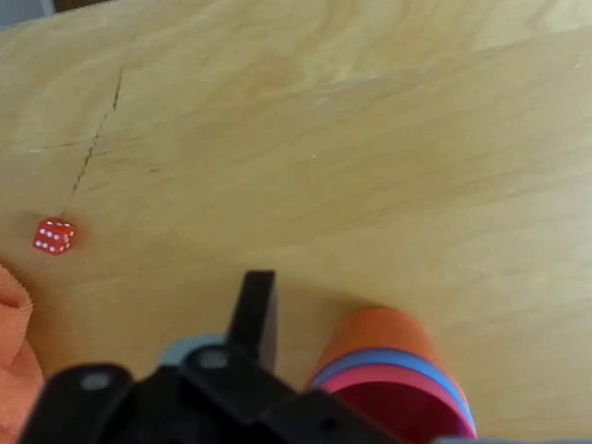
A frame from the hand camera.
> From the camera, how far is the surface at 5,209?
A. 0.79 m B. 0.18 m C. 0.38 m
C.
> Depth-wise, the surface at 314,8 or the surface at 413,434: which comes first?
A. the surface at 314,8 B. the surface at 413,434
B.
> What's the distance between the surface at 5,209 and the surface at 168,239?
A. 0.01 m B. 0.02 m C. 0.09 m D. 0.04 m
C.
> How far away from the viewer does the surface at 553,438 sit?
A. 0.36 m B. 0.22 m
A.
